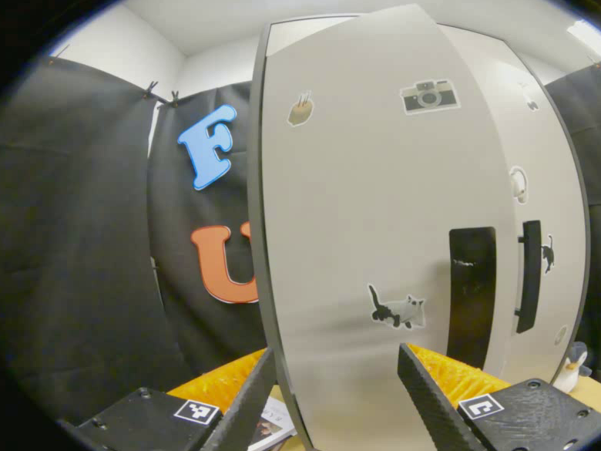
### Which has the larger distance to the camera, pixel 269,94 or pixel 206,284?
Pixel 206,284.

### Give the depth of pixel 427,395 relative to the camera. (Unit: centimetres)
About 7.4 centimetres.

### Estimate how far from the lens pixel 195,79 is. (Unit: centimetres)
About 115.3 centimetres.

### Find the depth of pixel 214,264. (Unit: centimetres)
About 83.1 centimetres.

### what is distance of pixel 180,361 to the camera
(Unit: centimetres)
About 71.5 centimetres.

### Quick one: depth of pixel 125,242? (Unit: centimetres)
About 65.9 centimetres.

